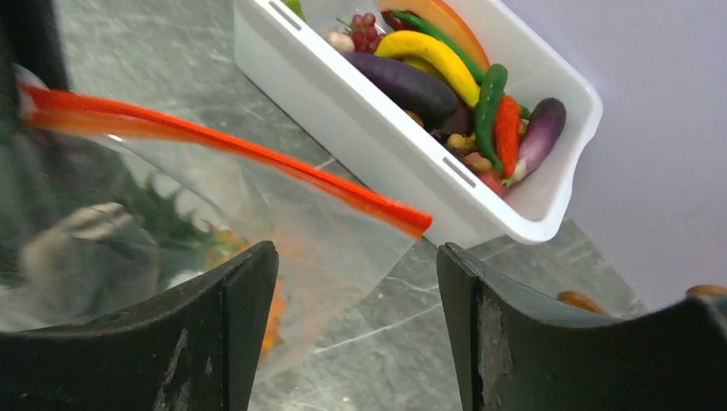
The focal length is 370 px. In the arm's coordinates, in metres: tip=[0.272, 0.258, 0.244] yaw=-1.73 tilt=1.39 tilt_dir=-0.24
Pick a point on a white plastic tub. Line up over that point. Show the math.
White plastic tub: at (332, 100)
Going straight down, the gripper lands at: (261, 338)
Offset right in the picture ≈ 0.025 m
Offset up in the picture ≈ 0.220 m
Picture right, in the arm's axes = (cos(yaw), sin(yaw)) = (cos(-1.73), sin(-1.73)) = (-0.159, -0.987)
Picture up, in the arm's axes = (-sin(yaw), cos(yaw)) = (0.987, -0.159)
Move = offset right × picture right + offset up × picture up = 0.025 × (-0.159, -0.987) + 0.220 × (0.987, -0.159) = (0.213, -0.060) m
New position = tip + move = (0.272, 0.258) + (0.213, -0.060) = (0.485, 0.198) m
Distance to move = √(0.213² + (-0.060)²) = 0.221 m
Lined up before the move (within 0.02 m)? 0.221 ≥ 0.02, so no
